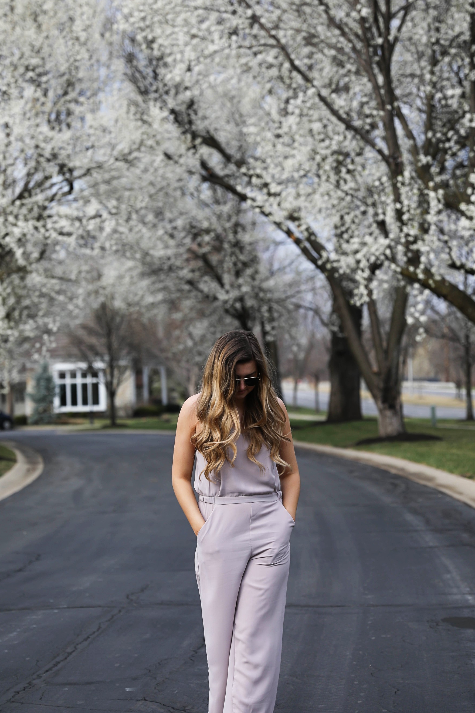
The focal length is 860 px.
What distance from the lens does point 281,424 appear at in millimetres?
4002

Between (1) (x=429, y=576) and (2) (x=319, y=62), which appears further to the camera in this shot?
(2) (x=319, y=62)

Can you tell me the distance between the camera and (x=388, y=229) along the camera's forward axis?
59.9ft

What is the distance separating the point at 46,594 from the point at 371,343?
45.4m

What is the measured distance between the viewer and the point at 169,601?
696cm

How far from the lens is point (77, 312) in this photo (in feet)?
109

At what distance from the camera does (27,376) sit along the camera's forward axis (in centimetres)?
5725

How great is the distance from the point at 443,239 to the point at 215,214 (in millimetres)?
13561

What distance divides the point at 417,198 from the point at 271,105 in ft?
17.2

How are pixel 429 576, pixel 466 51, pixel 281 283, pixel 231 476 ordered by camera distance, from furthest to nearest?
pixel 281 283 > pixel 466 51 > pixel 429 576 > pixel 231 476

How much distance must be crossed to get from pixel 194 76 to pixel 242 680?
18.0 m

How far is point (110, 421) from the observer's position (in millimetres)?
42699

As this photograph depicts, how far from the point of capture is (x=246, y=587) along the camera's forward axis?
12.3 feet

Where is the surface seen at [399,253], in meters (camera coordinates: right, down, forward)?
(3.63, -2.31, 19.47)

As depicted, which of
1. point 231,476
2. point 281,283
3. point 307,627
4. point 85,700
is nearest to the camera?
point 231,476

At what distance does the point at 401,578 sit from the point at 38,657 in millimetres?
3525

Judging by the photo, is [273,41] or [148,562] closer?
[148,562]

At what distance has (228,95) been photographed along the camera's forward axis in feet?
87.0

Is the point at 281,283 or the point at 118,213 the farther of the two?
the point at 281,283

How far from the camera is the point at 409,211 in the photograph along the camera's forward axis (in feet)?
56.5

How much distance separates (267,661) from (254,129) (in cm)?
1748

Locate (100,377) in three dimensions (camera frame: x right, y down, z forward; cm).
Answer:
(-857, 130, 5404)

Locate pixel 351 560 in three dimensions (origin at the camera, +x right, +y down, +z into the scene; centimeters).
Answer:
(115, 204, 859)
